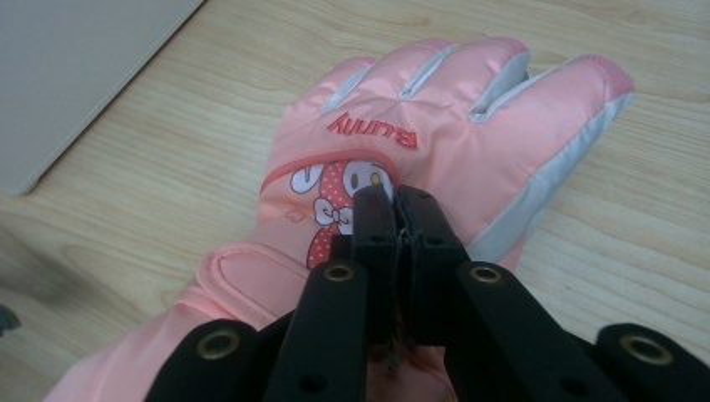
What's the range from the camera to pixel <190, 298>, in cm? 10.2 centimeters.
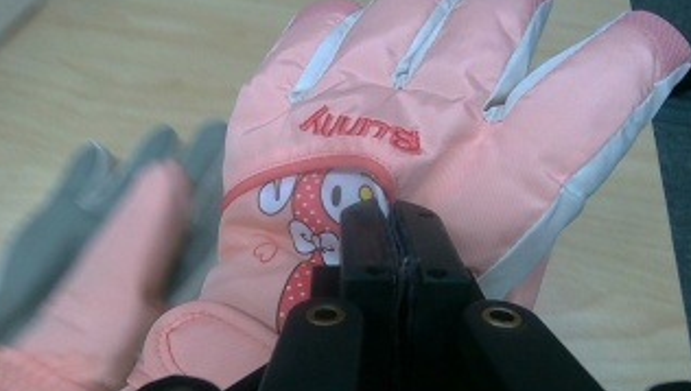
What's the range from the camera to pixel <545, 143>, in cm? 12.6 centimeters.
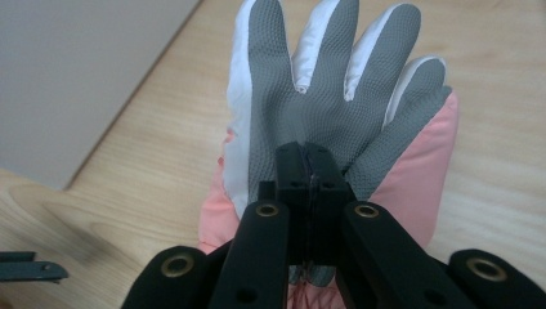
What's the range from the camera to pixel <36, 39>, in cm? 17.2 centimeters.
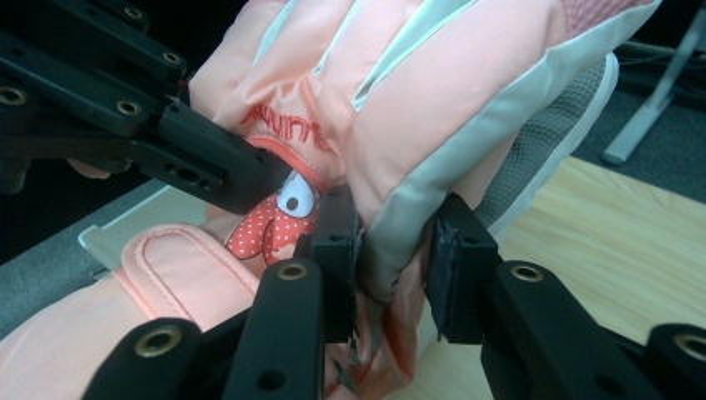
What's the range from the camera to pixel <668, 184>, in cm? 116.4 centimeters.
